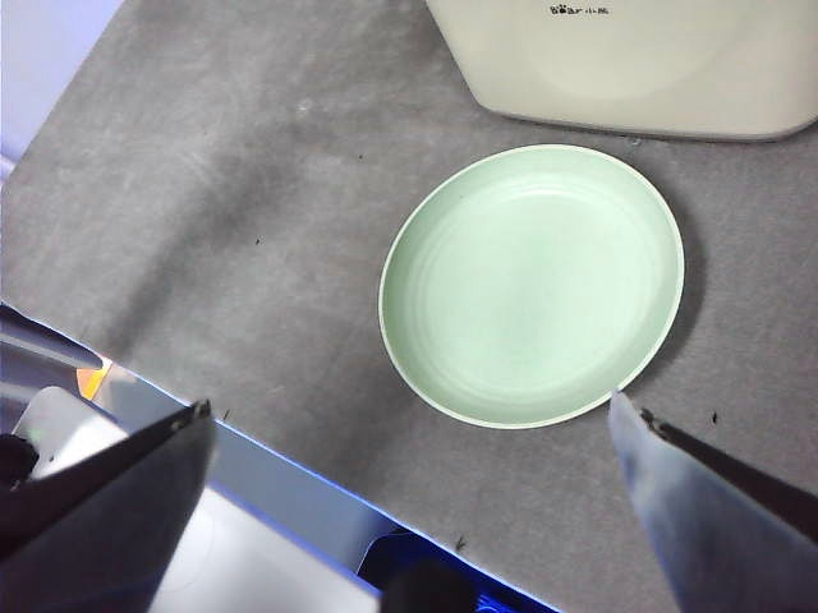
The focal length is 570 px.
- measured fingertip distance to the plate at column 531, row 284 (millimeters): 263
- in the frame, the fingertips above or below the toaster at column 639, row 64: below
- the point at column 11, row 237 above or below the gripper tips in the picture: above
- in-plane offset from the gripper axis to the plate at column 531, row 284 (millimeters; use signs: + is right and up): [75, -53]
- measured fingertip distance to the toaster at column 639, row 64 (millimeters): 277
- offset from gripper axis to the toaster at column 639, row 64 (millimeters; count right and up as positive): [124, 81]
